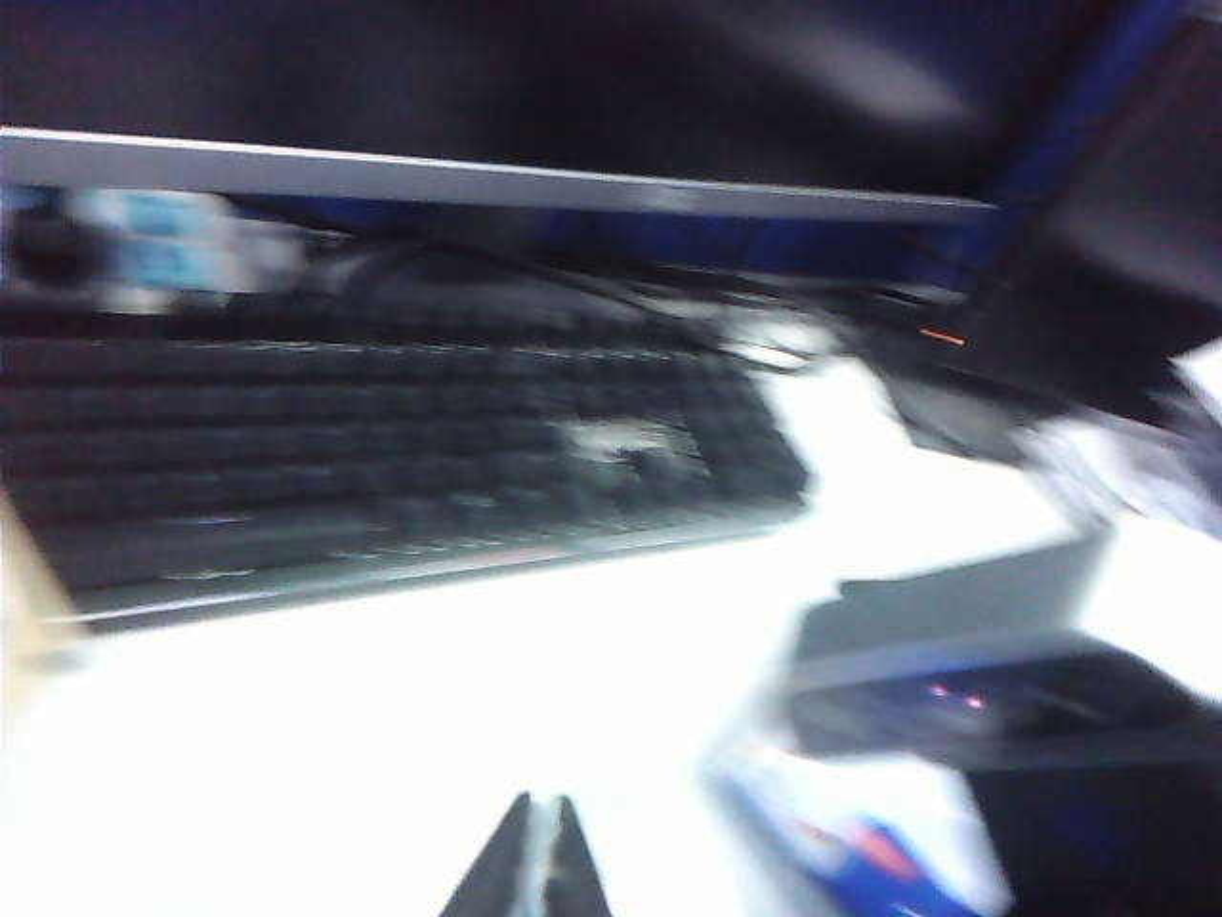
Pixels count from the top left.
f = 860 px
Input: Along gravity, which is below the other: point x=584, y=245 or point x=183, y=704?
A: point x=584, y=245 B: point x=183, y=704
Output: B
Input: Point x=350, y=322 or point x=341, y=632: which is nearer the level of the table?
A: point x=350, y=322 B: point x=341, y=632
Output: B
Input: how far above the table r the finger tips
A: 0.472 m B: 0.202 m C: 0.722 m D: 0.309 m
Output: B
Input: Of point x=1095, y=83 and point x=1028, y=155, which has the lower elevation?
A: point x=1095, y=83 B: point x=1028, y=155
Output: B
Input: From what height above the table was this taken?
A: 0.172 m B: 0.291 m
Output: B
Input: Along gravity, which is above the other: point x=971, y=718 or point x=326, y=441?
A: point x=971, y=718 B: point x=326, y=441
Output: A
